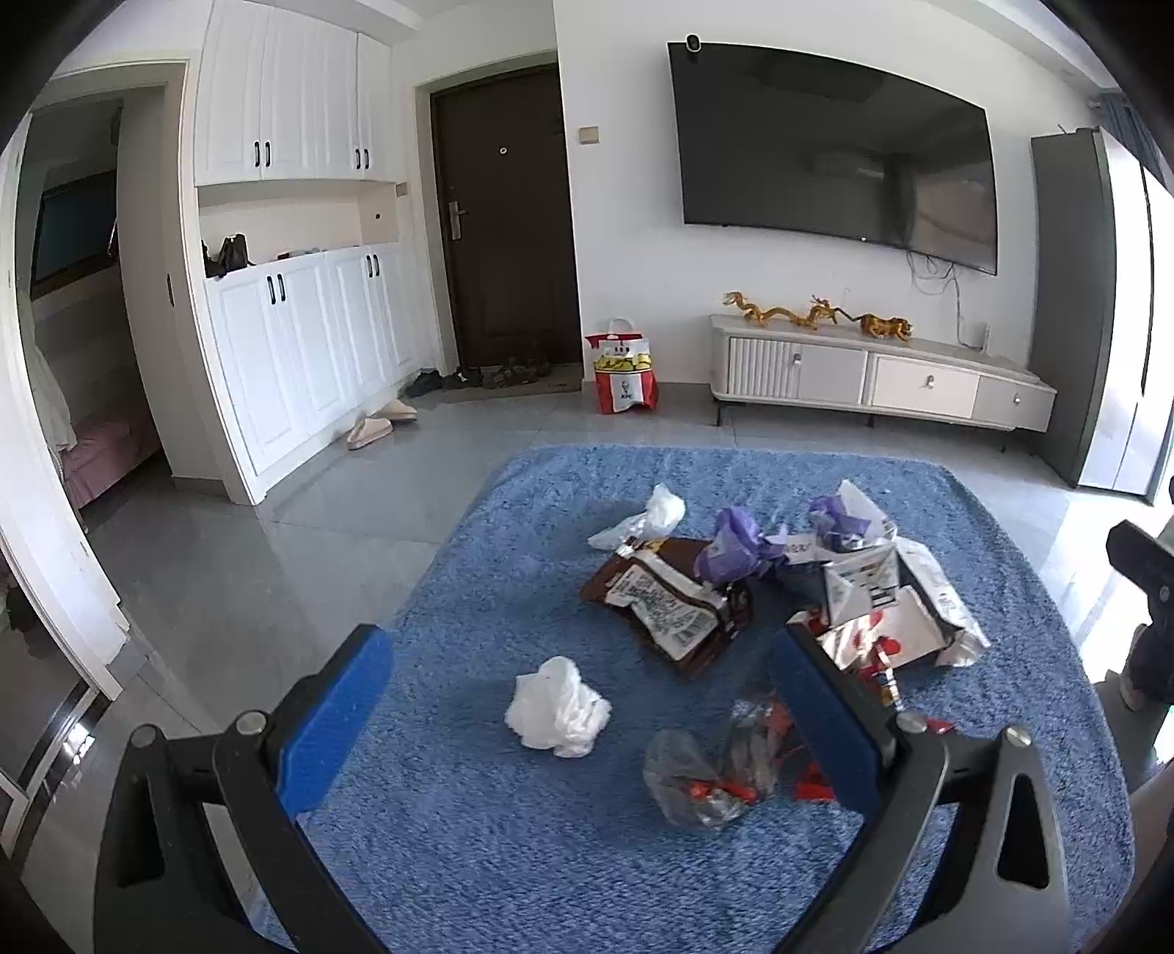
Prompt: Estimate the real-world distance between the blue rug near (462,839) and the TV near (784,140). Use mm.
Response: approx 2118 mm

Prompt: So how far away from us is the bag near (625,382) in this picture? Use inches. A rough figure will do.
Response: Its depth is about 72 in.

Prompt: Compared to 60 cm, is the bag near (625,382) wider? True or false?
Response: false

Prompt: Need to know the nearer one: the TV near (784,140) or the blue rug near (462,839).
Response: Going with the blue rug.

